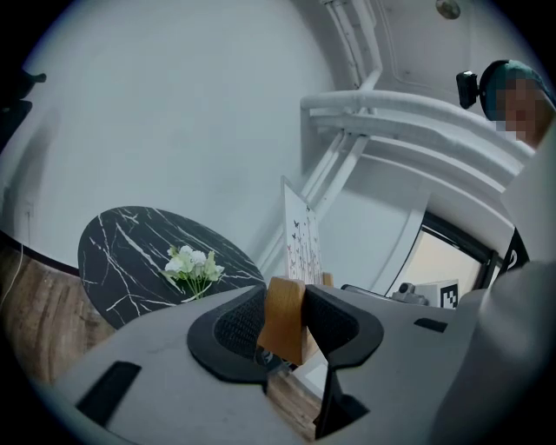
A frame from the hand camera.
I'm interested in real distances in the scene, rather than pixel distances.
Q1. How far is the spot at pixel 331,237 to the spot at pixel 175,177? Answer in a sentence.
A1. The Euclidean distance from the spot at pixel 331,237 to the spot at pixel 175,177 measures 108.7 cm.

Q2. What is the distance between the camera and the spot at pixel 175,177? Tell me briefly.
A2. The spot at pixel 175,177 sits 62.3 cm from the camera.

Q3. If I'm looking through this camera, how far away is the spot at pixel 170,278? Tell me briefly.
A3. The spot at pixel 170,278 sits 30.7 cm from the camera.

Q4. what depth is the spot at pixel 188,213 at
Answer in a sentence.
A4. The camera sees the spot at pixel 188,213 at a depth of 76.4 cm.

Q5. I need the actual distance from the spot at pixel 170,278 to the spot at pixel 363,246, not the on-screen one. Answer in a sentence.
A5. Between the spot at pixel 170,278 and the spot at pixel 363,246, the distance is 102.5 cm.

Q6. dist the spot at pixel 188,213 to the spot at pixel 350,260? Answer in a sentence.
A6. In the real scene, the spot at pixel 188,213 and the spot at pixel 350,260 are separated by 113.0 cm, point to point.

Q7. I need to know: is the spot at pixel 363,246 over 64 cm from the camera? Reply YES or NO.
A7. YES

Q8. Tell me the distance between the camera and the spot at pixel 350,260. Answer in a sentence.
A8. From the look of it, the spot at pixel 350,260 is 81.6 cm from the camera.

